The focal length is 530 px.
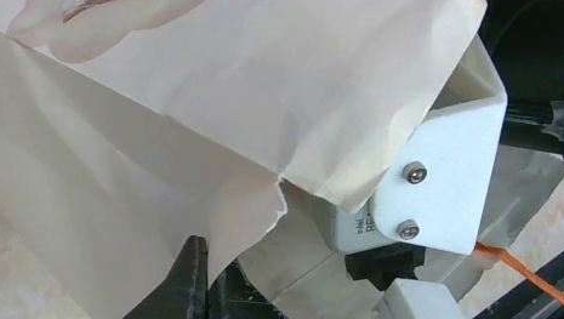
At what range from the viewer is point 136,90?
12.8 centimetres

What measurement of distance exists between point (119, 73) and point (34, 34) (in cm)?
3.8

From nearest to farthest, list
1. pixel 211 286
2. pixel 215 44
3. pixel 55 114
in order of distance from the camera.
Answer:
pixel 211 286 → pixel 215 44 → pixel 55 114

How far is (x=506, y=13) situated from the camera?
0.187 metres

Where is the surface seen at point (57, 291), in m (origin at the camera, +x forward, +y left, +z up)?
(0.317, 0.145, -0.085)

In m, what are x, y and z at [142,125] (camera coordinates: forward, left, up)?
(0.130, 0.036, 0.009)

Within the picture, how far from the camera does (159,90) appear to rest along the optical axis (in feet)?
0.414

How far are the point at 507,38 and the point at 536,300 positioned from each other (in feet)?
1.463

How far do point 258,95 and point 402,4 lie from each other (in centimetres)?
3.6

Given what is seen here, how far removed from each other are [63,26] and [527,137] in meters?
0.158

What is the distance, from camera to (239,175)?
11.6 centimetres

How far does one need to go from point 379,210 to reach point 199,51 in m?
0.061

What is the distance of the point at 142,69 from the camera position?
0.131m

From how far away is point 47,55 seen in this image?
141mm

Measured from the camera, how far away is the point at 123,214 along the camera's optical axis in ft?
0.508

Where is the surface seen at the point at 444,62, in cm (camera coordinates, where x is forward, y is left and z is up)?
(11.4, -3.3, 2.0)

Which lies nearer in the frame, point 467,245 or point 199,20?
point 199,20

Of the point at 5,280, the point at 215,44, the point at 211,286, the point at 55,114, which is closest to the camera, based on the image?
the point at 211,286

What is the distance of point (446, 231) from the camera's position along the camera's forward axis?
0.150 meters

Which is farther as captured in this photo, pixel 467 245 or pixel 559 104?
pixel 559 104

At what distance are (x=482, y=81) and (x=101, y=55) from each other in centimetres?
9.8

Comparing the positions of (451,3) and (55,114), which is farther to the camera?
(55,114)

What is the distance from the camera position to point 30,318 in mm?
305
